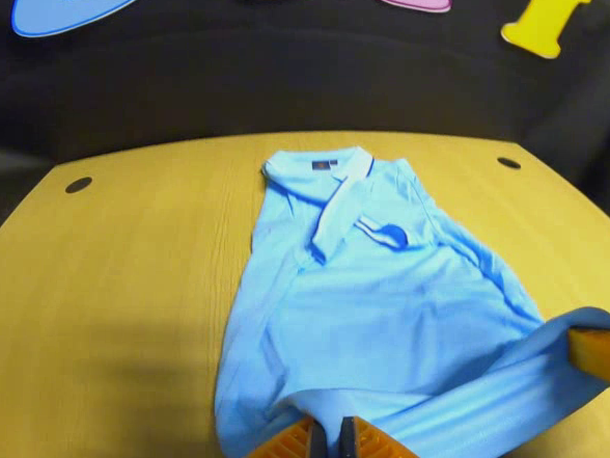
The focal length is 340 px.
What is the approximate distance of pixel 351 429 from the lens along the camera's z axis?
0.11m

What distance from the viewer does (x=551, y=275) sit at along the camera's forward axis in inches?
12.38

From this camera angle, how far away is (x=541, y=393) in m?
0.13

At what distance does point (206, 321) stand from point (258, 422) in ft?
0.36

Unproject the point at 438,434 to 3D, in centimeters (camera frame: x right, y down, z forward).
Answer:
(6.5, 11.6, 12.9)

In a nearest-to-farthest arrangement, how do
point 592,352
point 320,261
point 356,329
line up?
point 592,352
point 356,329
point 320,261

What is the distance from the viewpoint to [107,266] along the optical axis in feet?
1.06

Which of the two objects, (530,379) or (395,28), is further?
(395,28)

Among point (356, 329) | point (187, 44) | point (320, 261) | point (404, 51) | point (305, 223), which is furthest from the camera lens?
point (404, 51)

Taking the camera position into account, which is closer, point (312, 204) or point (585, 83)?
point (312, 204)

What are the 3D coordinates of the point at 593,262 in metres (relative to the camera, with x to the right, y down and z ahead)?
(0.398, 0.035, 0.336)

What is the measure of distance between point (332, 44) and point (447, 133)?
13.33 inches

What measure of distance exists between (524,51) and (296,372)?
0.77 meters

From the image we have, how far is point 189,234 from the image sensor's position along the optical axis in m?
0.37

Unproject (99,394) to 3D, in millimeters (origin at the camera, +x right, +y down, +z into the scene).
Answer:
(-173, 139, 201)

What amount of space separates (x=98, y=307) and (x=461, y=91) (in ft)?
2.35

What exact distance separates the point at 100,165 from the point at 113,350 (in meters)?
0.46

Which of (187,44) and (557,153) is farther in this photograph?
(557,153)

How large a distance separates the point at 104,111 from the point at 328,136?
0.43 metres

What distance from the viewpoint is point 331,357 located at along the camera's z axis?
0.24 metres

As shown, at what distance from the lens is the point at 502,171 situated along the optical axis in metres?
0.54

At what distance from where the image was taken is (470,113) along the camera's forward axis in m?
0.62

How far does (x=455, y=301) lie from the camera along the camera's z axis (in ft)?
0.92
